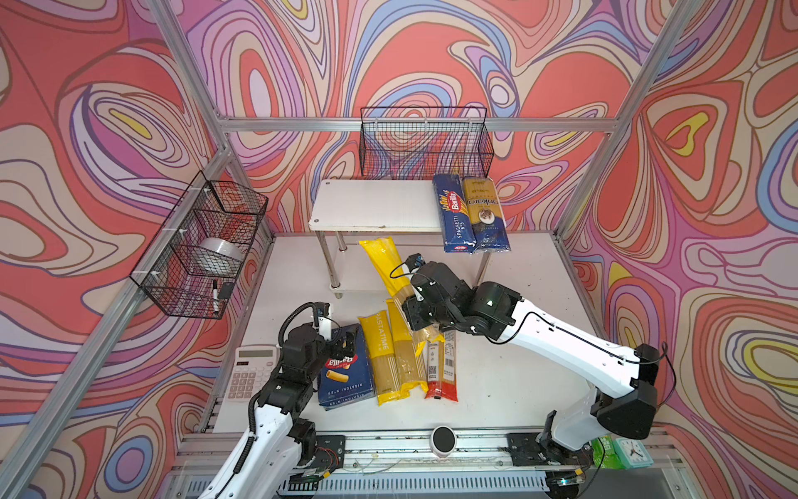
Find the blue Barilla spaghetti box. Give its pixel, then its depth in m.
(458, 237), 0.689 m
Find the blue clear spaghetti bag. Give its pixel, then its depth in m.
(492, 235), 0.707 m
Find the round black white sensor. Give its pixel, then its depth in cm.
(443, 440), 72.2 cm
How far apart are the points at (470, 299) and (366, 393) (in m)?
0.428
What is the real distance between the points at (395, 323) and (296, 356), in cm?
41.7
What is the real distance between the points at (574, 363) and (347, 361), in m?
0.568
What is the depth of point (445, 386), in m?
0.831
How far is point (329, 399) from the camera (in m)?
0.766
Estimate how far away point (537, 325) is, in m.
0.455
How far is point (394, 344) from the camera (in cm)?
90.9
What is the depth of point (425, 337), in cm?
65.9
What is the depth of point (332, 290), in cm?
99.0
